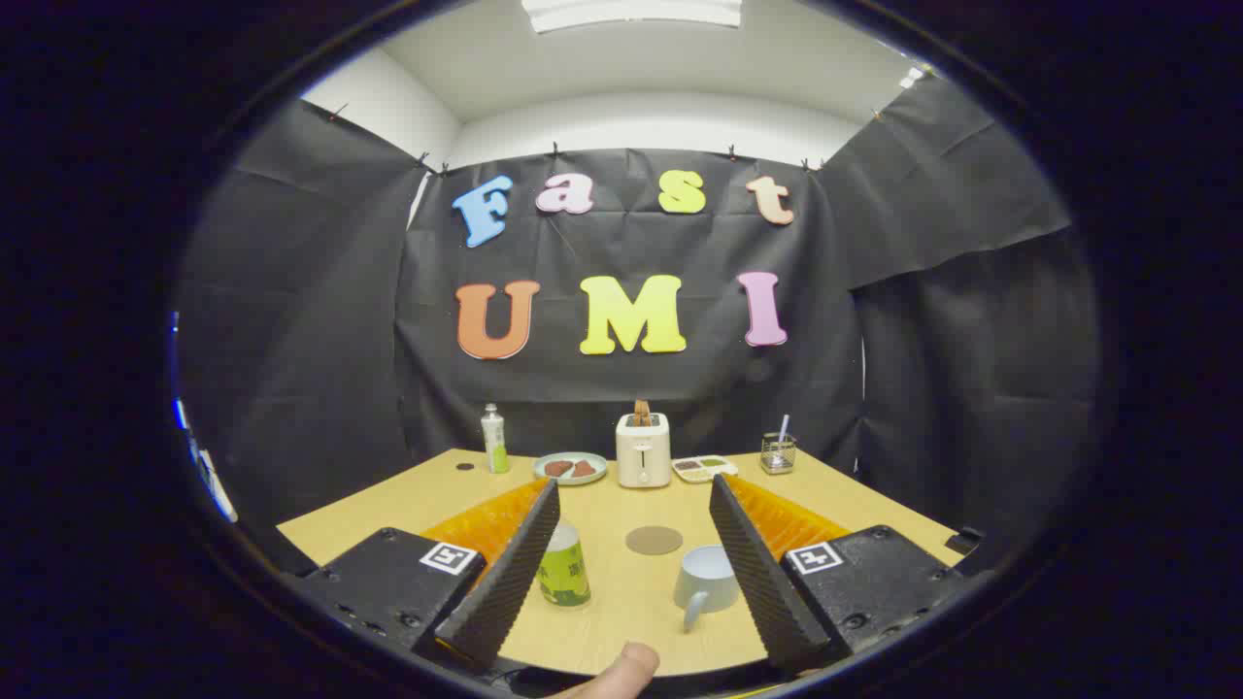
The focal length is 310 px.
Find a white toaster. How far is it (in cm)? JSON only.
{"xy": [645, 464], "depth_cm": 65.1}
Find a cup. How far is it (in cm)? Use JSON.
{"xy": [563, 569], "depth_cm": 23.8}
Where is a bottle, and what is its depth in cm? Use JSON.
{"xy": [493, 423], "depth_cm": 72.4}
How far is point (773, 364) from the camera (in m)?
0.990
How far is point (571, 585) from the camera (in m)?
0.241
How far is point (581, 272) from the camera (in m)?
1.033
